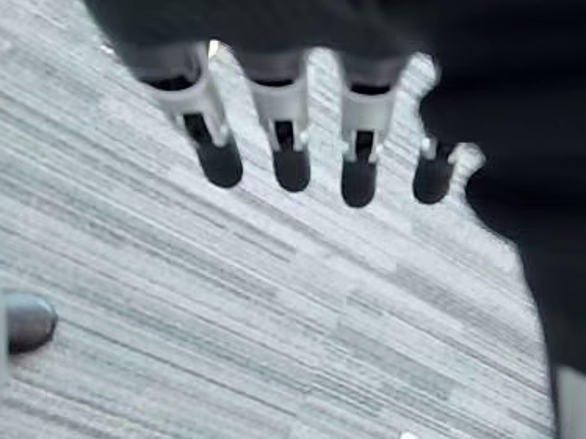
Question: how far away is the spot at pixel x=510, y=210 from the camera in this shot
Answer: 58 millimetres

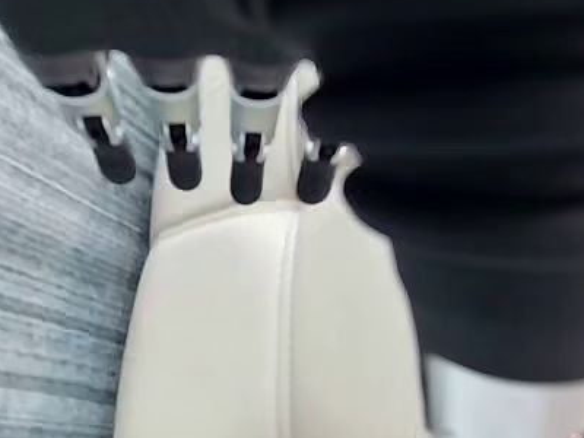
Question: how far away is the spot at pixel x=472, y=371 from the camera in this shot
Answer: 65 millimetres

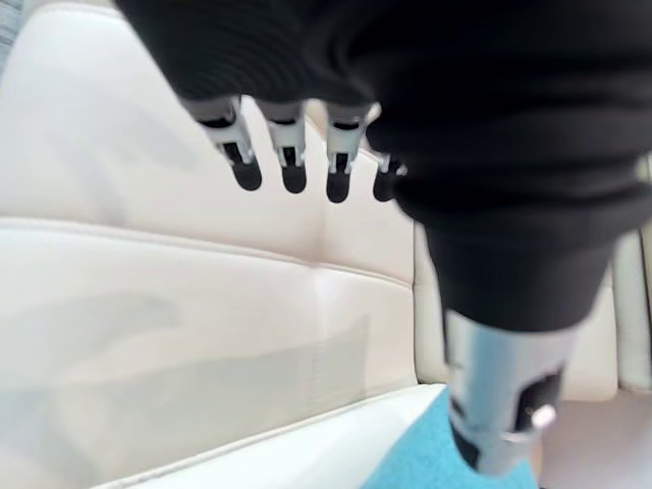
Question: how far away is the cushion at x=447, y=457 from the camera in this shot
Answer: 283 millimetres

